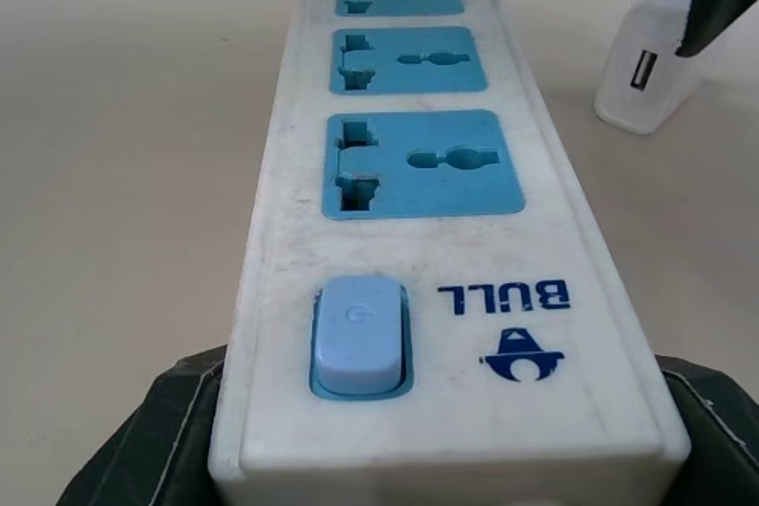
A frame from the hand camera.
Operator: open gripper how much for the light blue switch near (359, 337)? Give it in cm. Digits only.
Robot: 1.1
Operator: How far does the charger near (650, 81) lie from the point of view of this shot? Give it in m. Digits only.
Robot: 0.174
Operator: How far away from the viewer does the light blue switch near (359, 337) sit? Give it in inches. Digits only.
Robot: 2.7
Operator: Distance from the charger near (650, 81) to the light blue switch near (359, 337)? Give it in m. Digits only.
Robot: 0.150
